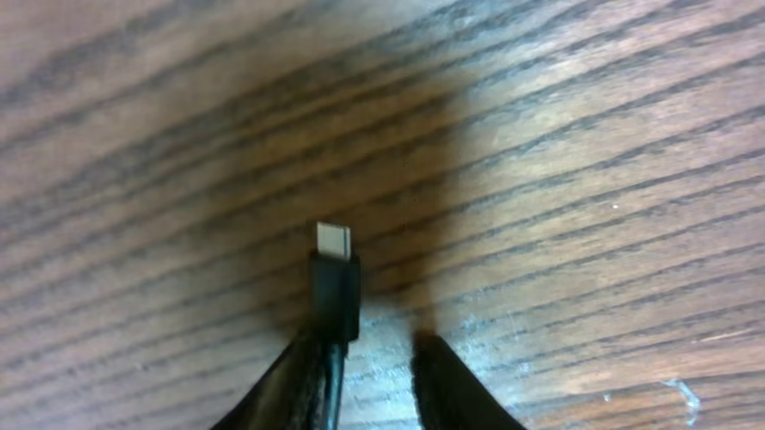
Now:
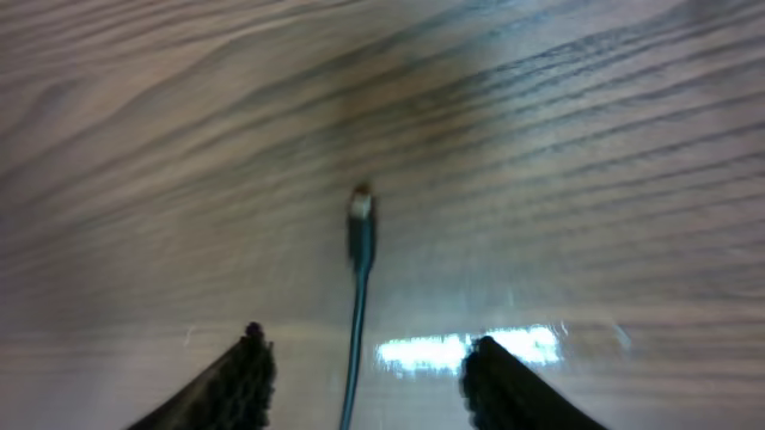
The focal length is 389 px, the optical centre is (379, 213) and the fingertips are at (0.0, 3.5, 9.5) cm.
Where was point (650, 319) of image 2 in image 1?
[724, 366]
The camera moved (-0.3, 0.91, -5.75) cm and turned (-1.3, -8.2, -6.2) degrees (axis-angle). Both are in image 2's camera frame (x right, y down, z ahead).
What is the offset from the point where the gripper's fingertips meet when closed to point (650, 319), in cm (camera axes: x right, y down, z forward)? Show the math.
Match in image 1: (724, 366)
Lens distortion: small
Without the rotation = (724, 366) rotated by (1.3, 8.2, 6.2) degrees = (812, 423)
Parallax in x = 812 − 650 = 162 px
Pixels from centre = 812 − 379 = 433 px
Depth = (focal length × move right − pixels from centre × move ahead) ÷ parallax = (389 × (-0.3) − 433 × (-5.75)) ÷ 162 = (-116.7 − (-2489.75)) ÷ 162 = 2373.05 ÷ 162 = 14.6 cm
Right of the camera = (x − centre x) × depth ÷ focal length = (650 − 379) × 14.6 ÷ 389 = 10.2 cm
Down from the camera = (y − centre y) × depth ÷ focal length = (319 − 213) × 14.6 ÷ 389 = 4.0 cm
From the fingertips = (right, down, depth) − fingertips = (10.2, 4.0, 14.6) − (0.0, 3.5, 9.5) = (10.2, 0.5, 5.1) cm
Is that point where the fingertips would close? no
